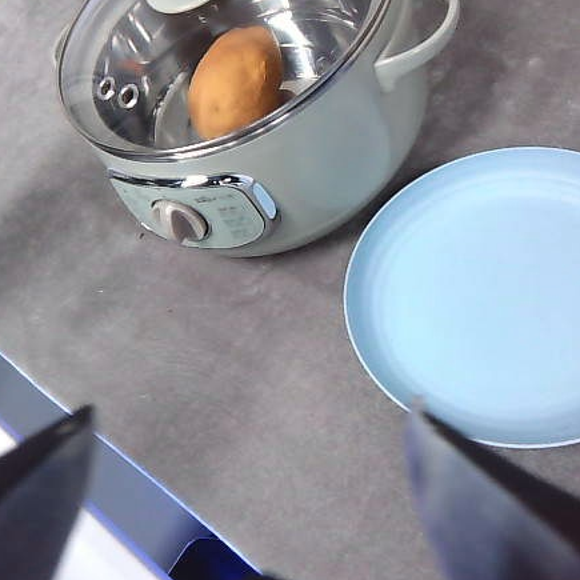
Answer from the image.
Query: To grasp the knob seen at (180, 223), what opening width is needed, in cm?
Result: ~3.9 cm.
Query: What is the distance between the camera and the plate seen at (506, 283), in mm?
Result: ~384 mm.
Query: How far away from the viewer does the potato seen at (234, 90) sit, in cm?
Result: ~41.5 cm.
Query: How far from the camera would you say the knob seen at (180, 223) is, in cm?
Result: ~39.6 cm.
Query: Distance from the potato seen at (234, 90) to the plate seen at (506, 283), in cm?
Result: ~22.2 cm.
